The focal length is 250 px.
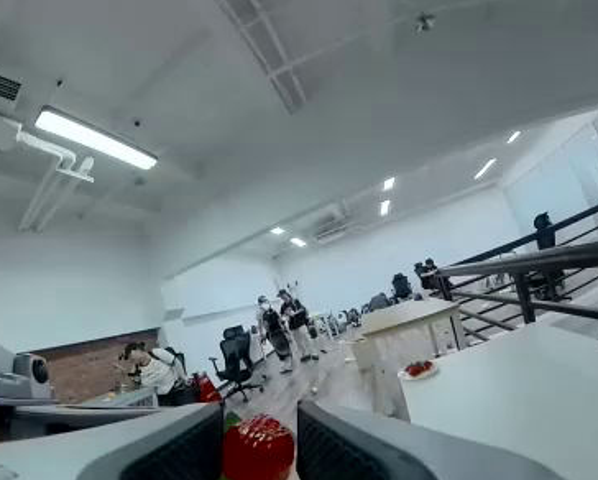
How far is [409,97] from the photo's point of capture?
2.773 meters

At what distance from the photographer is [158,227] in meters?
3.581

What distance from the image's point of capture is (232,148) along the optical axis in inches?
130.75

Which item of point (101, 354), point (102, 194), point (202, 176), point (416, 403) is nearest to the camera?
point (416, 403)

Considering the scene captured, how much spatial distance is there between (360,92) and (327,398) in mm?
3665

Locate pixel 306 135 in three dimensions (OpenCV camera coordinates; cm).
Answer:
(10.9, -130.5, 306.4)

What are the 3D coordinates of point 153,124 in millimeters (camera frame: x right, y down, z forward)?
(-1569, -1359, 2420)

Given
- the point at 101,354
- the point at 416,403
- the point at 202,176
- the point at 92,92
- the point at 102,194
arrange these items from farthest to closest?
the point at 202,176 → the point at 102,194 → the point at 101,354 → the point at 92,92 → the point at 416,403

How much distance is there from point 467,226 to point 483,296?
5087mm

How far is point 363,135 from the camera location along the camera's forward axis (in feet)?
9.510

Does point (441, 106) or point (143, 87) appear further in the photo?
point (441, 106)

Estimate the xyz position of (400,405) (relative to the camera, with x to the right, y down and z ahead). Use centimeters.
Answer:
(95.5, 143.0, 186.3)

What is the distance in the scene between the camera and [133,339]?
9.053 ft

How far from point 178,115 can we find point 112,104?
2.385ft

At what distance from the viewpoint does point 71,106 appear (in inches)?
66.07

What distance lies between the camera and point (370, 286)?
6.086m

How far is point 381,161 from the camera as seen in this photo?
2.844m

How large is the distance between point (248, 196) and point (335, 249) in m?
3.445

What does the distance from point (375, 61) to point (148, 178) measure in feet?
10.948

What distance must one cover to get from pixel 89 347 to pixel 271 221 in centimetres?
277.9

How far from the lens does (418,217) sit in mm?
5966

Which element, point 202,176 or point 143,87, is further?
point 202,176

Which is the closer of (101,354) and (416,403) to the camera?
(416,403)
